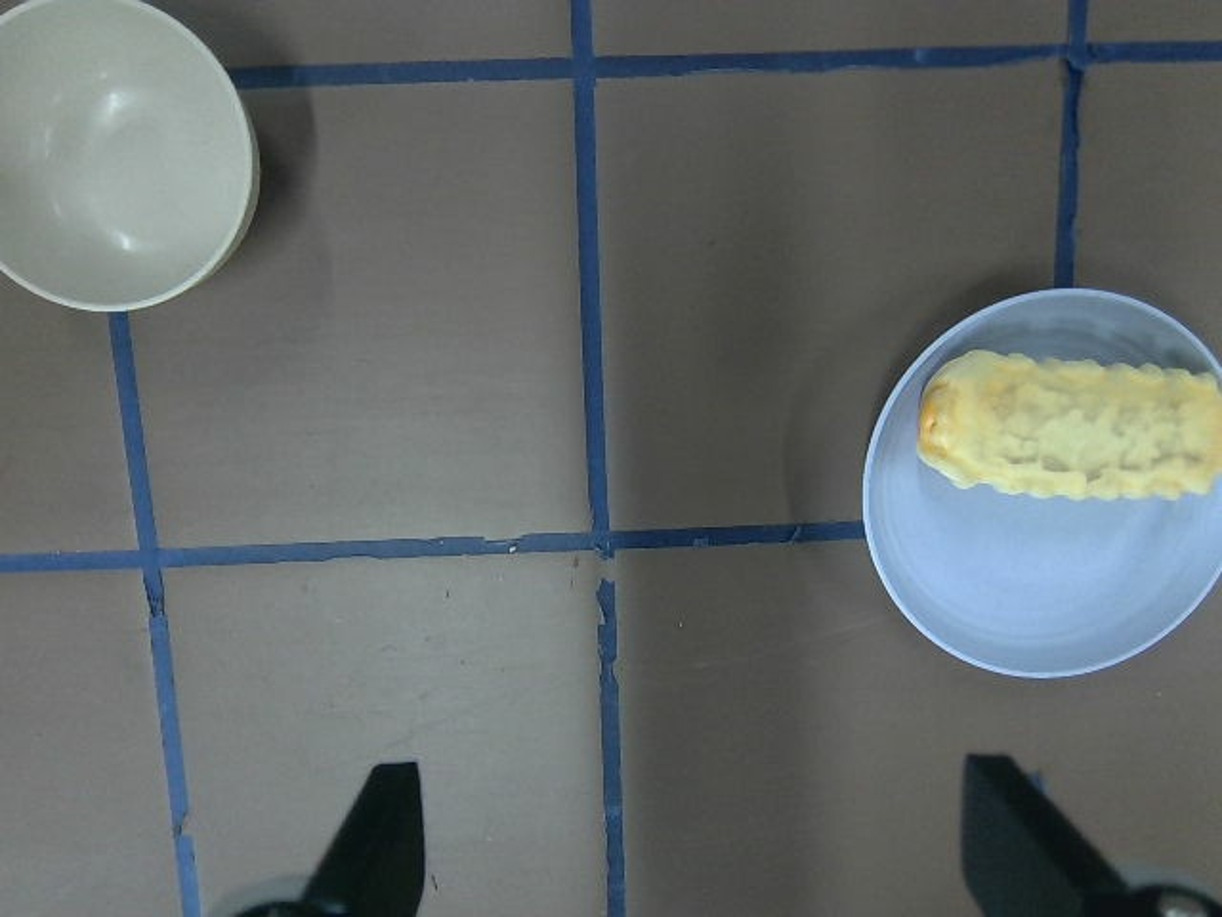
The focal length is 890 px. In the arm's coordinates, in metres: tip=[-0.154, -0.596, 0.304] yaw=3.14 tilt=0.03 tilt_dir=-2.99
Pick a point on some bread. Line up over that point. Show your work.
Bread: at (1051, 428)
Where the gripper would land: (625, 507)
Gap right in the image: about 0.201 m
Gap up in the image: about 0.040 m
Image right, in the arm's axes = (cos(yaw), sin(yaw)) = (cos(3.14), sin(3.14)) = (-1.000, 0.002)
Image up, in the arm's axes = (-sin(yaw), cos(yaw)) = (-0.002, -1.000)
Move = gap right * image right + gap up * image up = 0.201 * (-1.000, 0.002) + 0.040 * (-0.002, -1.000) = (-0.201, -0.040) m
Goal = tip + move = (-0.154, -0.596) + (-0.201, -0.040) = (-0.355, -0.636) m
Length of the move = sqrt((-0.201)^2 + (-0.040)^2) = 0.205 m
Lined up to begin with (within 0.02 m)? 0.205 >= 0.02, so no
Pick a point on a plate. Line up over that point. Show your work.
Plate: at (1033, 587)
Where the gripper would land: (625, 507)
Gap right in the image: about 0.219 m
Gap up in the image: about -0.049 m
Image right, in the arm's axes = (cos(yaw), sin(yaw)) = (cos(3.14), sin(3.14)) = (-1.000, 0.002)
Image up, in the arm's axes = (-sin(yaw), cos(yaw)) = (-0.002, -1.000)
Move = gap right * image right + gap up * image up = 0.219 * (-1.000, 0.002) + (-0.049) * (-0.002, -1.000) = (-0.219, 0.049) m
Goal = tip + move = (-0.154, -0.596) + (-0.219, 0.049) = (-0.373, -0.547) m
Length of the move = sqrt((-0.219)^2 + 0.049^2) = 0.224 m
Lined up to begin with (within 0.02 m)? 0.224 >= 0.02, so no
